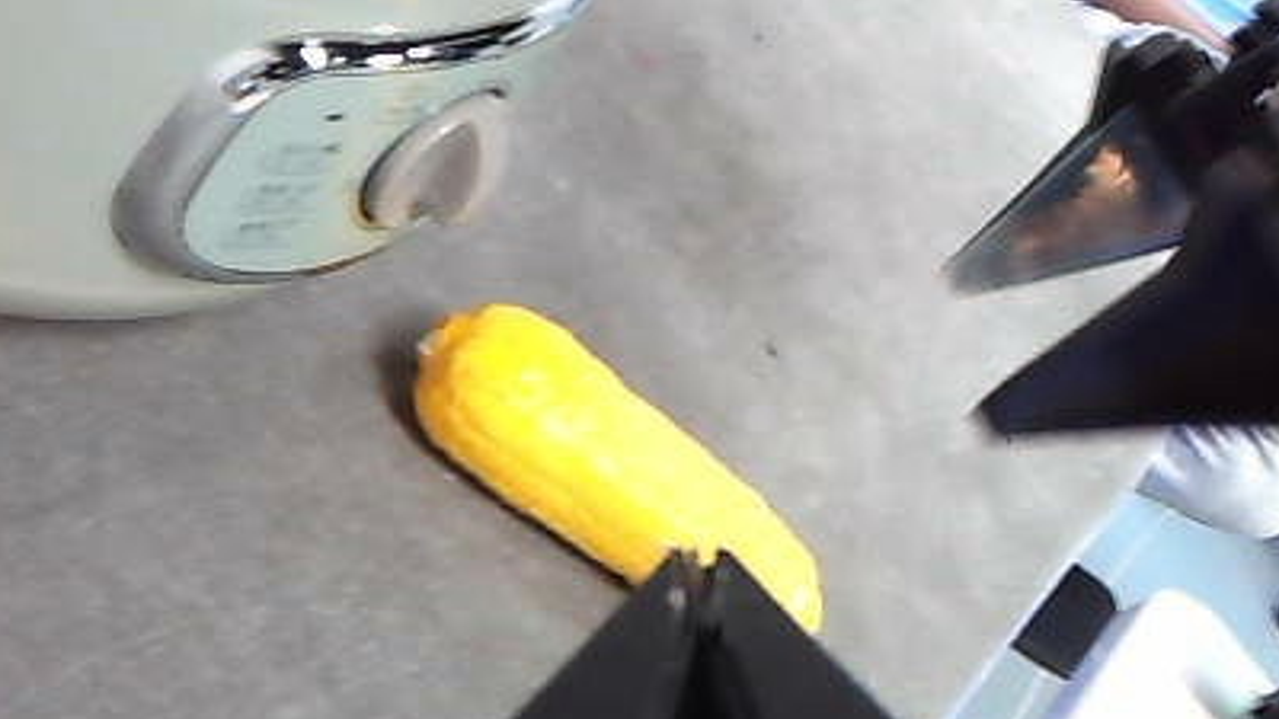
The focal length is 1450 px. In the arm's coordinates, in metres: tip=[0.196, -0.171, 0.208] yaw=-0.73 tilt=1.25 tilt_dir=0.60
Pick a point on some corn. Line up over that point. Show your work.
Corn: at (516, 397)
Spot straight below the gripper: below the picture
Offset right in the picture ~ 0.058 m
Offset up in the picture ~ 0.184 m
Picture right, in the arm's axes = (cos(yaw), sin(yaw)) = (cos(-0.73), sin(-0.73)) = (0.745, -0.667)
Picture up, in the arm's axes = (-sin(yaw), cos(yaw)) = (0.667, 0.745)
Move = offset right * picture right + offset up * picture up = 0.058 * (0.745, -0.667) + 0.184 * (0.667, 0.745) = (0.166, 0.098) m
Goal = tip + move = (0.196, -0.171) + (0.166, 0.098) = (0.362, -0.073) m
Distance to move = sqrt(0.166**2 + 0.098**2) = 0.193 m
Lined up to begin with (within 0.02 m)? 0.193 >= 0.02, so no
